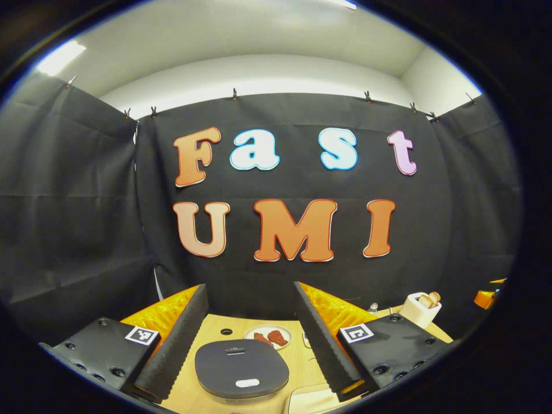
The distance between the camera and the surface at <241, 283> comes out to 83.2 cm.
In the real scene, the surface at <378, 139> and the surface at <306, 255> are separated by 76.4 cm, point to point.
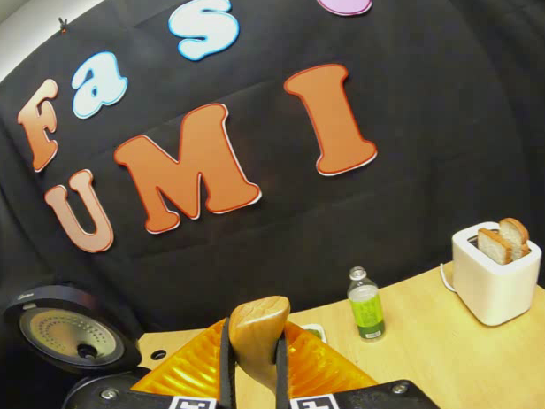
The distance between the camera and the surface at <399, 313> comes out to 59.2 cm.
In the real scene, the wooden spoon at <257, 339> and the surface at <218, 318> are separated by 85.5 cm, point to point.
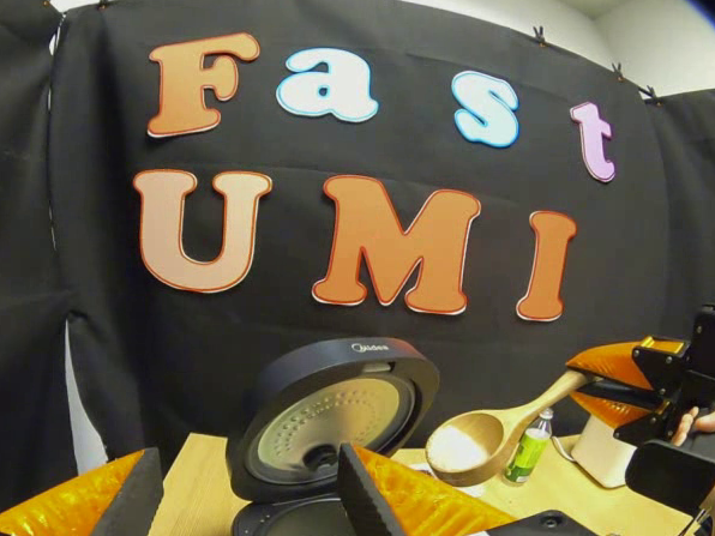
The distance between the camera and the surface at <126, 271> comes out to 83.8 cm.
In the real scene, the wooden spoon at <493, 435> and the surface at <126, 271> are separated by 90.3 cm, point to point.
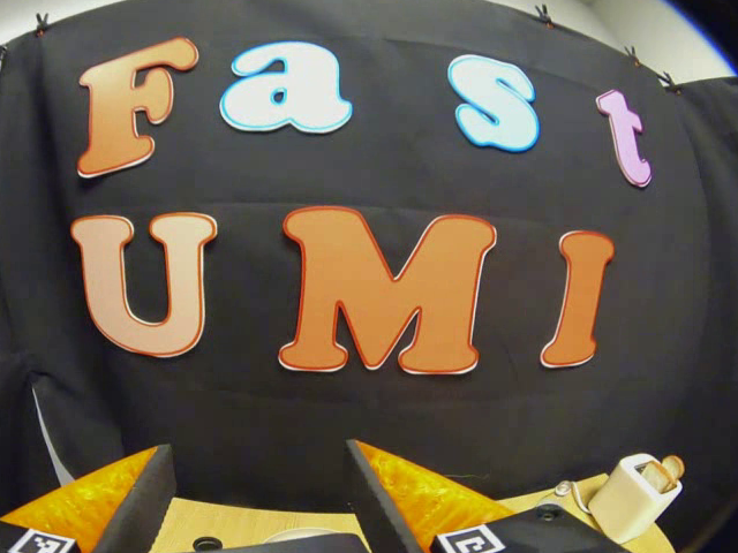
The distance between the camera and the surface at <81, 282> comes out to 60.5 cm.
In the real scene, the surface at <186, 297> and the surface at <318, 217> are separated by 28.9 cm, point to point.
